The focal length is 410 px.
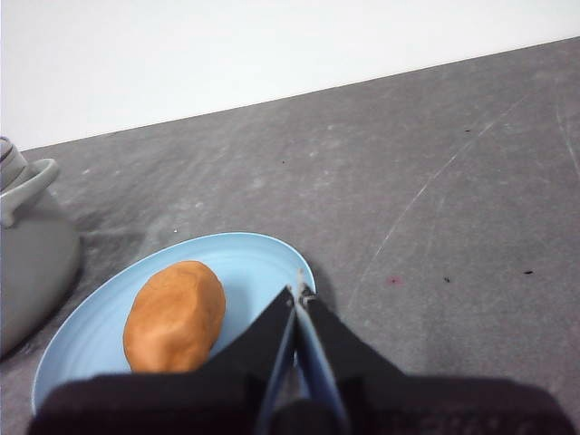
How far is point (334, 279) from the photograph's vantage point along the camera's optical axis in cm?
32.2

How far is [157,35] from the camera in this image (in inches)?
29.73

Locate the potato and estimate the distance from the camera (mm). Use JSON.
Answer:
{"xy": [174, 315], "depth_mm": 249}

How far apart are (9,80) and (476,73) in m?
0.90

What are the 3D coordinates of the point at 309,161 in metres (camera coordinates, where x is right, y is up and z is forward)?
(0.015, 0.068, 0.512)

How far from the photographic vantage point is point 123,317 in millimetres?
333

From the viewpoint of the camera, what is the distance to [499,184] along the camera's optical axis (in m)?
0.37

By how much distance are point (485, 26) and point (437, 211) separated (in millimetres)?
464

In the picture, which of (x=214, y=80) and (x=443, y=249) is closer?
(x=443, y=249)

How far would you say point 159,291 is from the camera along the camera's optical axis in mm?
266

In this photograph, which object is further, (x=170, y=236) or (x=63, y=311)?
(x=170, y=236)

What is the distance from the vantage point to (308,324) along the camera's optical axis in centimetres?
10.1

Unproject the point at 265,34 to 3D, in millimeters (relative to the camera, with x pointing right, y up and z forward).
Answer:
(-55, 320, 724)

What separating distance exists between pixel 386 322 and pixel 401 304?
0.02 meters

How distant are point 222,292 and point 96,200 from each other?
35.7 cm

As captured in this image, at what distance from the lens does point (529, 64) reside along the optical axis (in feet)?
1.96

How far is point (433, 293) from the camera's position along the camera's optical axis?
0.28 meters

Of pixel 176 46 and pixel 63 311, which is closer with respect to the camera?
pixel 63 311
